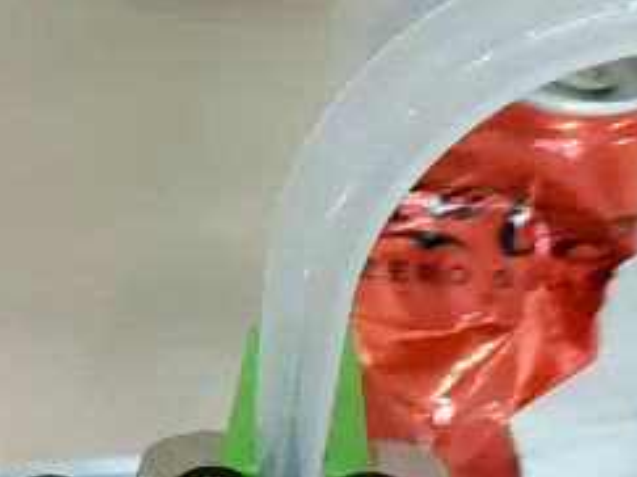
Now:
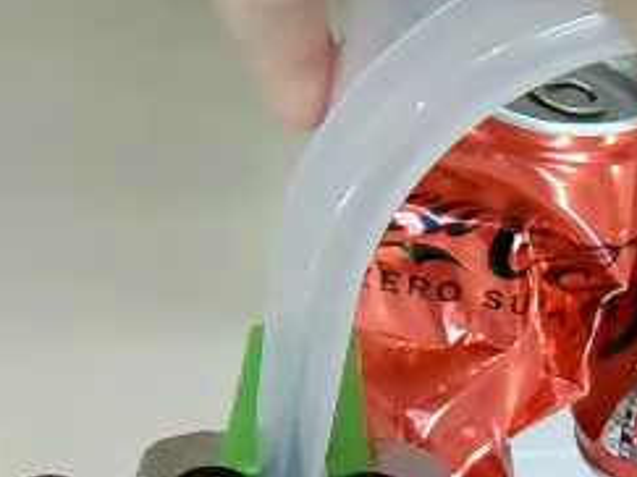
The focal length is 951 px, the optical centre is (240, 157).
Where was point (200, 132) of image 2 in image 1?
out of view
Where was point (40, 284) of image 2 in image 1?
out of view
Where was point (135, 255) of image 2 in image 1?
out of view
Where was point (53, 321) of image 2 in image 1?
[3, 18]
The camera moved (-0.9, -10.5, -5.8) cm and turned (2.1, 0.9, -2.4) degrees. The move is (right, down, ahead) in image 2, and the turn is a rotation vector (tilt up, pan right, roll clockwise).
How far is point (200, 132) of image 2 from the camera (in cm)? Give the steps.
Same point in image 1: out of view, so can't triangulate
Depth ≈ 34.0 cm
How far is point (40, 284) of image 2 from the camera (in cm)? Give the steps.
Same point in image 1: out of view, so can't triangulate
Depth ≈ 36.3 cm
